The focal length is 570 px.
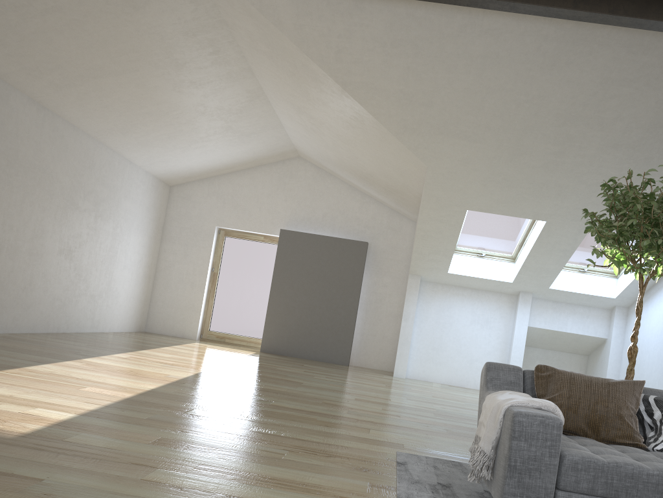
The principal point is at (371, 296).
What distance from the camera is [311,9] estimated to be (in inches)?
204

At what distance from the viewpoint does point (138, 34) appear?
592 cm

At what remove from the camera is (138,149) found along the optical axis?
8.82 metres

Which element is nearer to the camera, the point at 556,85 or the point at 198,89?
the point at 556,85

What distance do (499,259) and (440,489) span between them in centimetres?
673

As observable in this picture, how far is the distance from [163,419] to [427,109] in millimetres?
4147

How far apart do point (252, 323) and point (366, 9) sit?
6886 mm

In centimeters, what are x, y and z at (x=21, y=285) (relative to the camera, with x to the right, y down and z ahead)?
(-428, -14, 704)

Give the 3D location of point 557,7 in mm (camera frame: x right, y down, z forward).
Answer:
(1470, -2276, 4528)

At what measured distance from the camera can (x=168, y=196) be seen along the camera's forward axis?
10.8 metres

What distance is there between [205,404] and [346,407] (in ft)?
4.66

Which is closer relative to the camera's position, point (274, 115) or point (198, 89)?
point (198, 89)

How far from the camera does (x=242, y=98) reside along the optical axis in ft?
25.9

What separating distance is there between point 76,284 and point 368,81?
5214 mm

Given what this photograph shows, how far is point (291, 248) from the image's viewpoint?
10.4 metres

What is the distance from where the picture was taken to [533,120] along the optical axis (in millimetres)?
5974

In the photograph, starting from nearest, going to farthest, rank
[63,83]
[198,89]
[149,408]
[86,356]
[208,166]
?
[149,408] < [86,356] < [63,83] < [198,89] < [208,166]

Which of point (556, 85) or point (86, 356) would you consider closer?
point (556, 85)

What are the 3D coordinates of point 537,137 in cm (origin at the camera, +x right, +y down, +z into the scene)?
(178, -171, 618)

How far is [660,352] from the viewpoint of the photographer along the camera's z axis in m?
8.08

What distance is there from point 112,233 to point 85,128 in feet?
5.92

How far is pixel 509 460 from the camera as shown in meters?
2.26

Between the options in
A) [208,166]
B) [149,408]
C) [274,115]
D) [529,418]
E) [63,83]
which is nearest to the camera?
[529,418]
